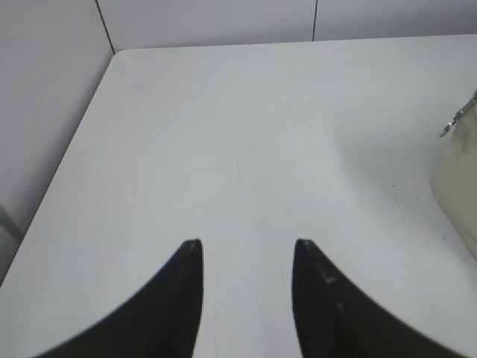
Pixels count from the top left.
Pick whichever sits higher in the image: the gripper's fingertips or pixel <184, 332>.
In the image, the gripper's fingertips appear higher than pixel <184, 332>.
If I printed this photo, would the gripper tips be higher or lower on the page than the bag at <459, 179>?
The gripper tips are lower in the photo.
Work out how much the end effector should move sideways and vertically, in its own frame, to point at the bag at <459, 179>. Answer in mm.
It's 211 mm to the right and 65 mm down.
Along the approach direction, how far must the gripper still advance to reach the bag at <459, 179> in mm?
Approximately 235 mm.
